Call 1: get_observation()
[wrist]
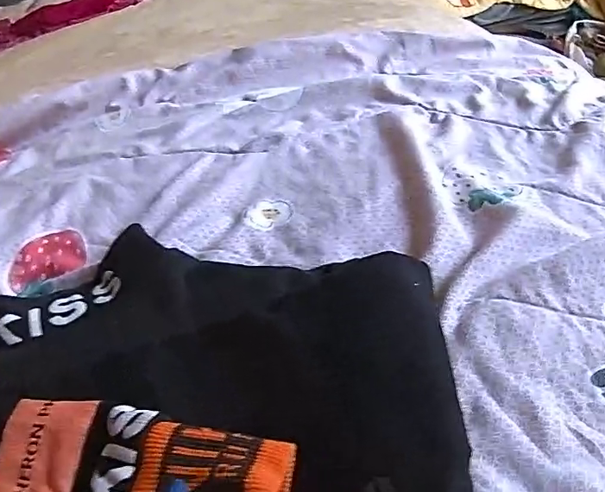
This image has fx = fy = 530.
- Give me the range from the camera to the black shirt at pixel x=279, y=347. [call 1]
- 21.6 cm.
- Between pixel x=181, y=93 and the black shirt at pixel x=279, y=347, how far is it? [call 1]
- 39.6 cm.
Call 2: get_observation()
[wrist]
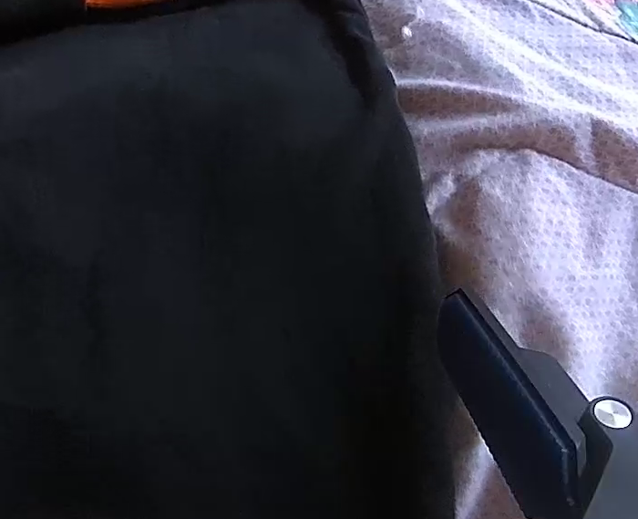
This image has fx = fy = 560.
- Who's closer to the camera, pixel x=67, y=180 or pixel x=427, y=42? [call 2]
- Pixel x=67, y=180.
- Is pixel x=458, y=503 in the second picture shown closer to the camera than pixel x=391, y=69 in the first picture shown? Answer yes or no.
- Yes.
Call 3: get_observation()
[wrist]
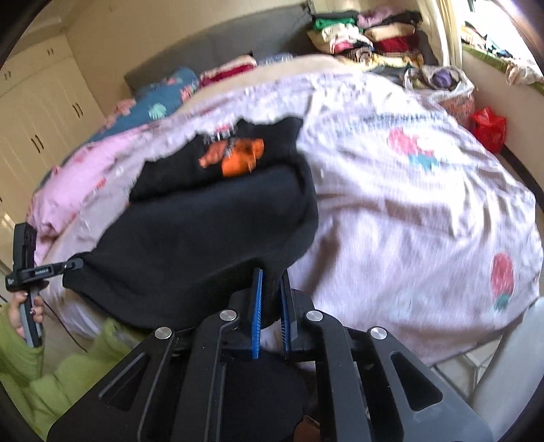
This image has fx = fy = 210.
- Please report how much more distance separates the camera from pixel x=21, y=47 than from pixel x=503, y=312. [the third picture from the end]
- 102.1 cm.
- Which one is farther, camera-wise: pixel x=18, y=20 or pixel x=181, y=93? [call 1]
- Pixel x=18, y=20.
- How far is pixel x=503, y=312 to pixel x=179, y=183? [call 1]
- 24.3 cm.
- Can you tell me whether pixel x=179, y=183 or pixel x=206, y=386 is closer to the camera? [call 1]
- Pixel x=206, y=386.
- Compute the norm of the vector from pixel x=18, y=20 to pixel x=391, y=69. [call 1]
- 134.8 cm.
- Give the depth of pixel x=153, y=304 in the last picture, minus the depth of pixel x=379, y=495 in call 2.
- 5.1 cm.
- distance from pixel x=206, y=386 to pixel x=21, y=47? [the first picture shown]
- 142.8 cm.
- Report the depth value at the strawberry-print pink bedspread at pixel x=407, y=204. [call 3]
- 19.9 cm.
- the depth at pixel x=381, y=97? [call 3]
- 41.9 cm.
